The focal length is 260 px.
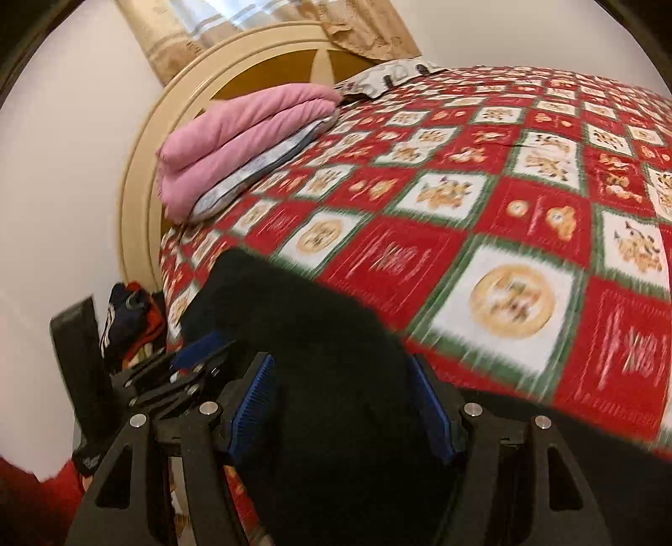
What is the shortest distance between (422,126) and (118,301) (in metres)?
1.006

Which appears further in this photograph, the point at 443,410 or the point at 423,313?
the point at 423,313

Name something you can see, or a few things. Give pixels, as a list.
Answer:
- pants (318, 357)

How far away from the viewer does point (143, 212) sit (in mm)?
694

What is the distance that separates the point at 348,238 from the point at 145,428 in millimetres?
213

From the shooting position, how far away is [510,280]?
0.439ft

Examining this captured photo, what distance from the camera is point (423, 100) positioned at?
474 mm

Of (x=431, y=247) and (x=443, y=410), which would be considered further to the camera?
(x=431, y=247)

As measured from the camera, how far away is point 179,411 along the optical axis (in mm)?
121

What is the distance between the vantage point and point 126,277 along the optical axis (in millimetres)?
719

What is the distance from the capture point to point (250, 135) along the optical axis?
1.681 ft

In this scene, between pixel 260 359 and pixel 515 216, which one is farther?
pixel 515 216

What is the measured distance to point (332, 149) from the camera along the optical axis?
472 mm

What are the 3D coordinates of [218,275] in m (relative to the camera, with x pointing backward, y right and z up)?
(-0.268, -0.135, 0.015)

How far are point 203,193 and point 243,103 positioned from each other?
0.838ft

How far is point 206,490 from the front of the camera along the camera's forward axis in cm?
4.0

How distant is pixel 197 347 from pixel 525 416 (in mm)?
241

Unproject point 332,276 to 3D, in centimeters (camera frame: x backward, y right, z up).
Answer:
(-21.0, -0.5, 1.0)
